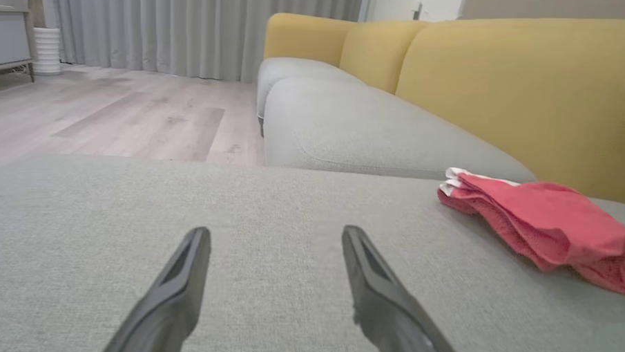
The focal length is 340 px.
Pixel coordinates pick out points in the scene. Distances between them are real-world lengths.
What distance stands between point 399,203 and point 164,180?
0.273m

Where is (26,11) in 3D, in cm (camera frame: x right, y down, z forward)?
(-203.0, -118.9, 224.6)

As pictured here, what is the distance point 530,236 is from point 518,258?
3.6cm

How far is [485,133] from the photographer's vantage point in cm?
107.0

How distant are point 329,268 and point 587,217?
0.244 m

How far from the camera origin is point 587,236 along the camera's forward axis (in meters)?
0.289

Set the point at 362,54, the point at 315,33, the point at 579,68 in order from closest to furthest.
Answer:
the point at 579,68 → the point at 362,54 → the point at 315,33

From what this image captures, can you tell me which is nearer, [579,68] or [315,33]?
[579,68]

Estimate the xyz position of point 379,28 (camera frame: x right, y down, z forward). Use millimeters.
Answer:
(389, -866, 2139)

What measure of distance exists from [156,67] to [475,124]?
3371 millimetres

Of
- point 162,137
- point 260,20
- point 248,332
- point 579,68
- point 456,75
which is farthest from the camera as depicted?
point 260,20

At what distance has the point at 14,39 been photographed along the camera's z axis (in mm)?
2131

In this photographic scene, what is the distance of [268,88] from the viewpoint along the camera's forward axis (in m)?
1.729

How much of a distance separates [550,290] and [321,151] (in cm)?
47.1

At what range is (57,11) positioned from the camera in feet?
10.257

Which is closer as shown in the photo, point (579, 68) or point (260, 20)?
point (579, 68)

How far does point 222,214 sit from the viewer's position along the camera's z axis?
318 mm

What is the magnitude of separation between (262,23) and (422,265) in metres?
3.695

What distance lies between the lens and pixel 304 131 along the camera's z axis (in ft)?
2.625

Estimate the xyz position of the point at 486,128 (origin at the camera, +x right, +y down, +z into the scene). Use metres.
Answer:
(0.510, -0.138, 1.069)

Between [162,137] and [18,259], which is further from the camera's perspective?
[162,137]

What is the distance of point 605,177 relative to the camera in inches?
29.36

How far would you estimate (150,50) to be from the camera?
3.454 metres
